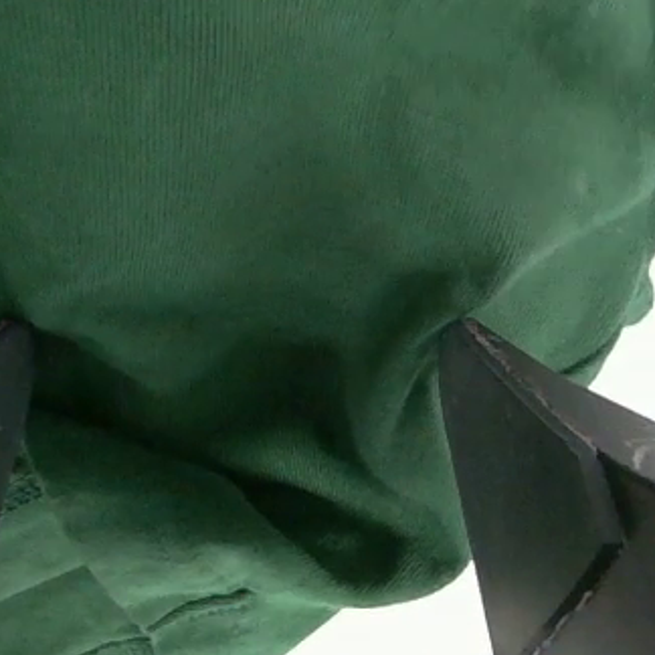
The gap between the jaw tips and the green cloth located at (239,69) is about 0.055 m.
